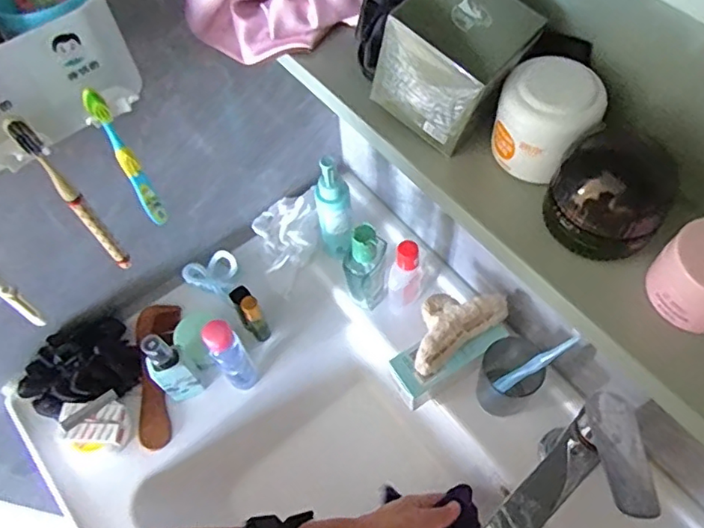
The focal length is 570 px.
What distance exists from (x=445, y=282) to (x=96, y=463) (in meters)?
0.430

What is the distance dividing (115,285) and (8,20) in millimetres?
355

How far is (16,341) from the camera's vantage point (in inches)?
25.11

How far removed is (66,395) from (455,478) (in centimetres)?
44.4

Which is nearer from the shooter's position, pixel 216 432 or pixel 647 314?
pixel 647 314

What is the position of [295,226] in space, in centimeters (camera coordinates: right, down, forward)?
(-7.0, -4.7, 72.9)

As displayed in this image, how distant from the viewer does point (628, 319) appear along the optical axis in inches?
13.15

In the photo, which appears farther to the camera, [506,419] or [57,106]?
[506,419]

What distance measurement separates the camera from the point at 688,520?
1.806 ft

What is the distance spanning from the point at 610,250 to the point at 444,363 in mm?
309

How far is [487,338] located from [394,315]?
12.1 centimetres

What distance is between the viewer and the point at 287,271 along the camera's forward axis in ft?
2.317

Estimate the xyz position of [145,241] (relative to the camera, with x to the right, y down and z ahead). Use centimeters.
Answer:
(-22.7, -2.5, 64.6)

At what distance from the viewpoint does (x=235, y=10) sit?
1.412 feet

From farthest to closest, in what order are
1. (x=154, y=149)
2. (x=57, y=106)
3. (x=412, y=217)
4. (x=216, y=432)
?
(x=412, y=217) → (x=216, y=432) → (x=154, y=149) → (x=57, y=106)

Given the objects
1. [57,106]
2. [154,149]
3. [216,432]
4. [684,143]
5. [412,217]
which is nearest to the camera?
[684,143]

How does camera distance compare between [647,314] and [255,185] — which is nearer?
[647,314]

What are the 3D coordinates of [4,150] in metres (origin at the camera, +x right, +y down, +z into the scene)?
(-0.225, -0.074, 0.386)

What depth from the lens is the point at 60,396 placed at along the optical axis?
0.617m

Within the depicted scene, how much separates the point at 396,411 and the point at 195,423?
24.4 centimetres

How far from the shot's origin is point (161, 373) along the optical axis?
1.919 feet

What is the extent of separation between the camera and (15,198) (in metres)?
0.509

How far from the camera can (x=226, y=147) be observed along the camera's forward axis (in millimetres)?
625
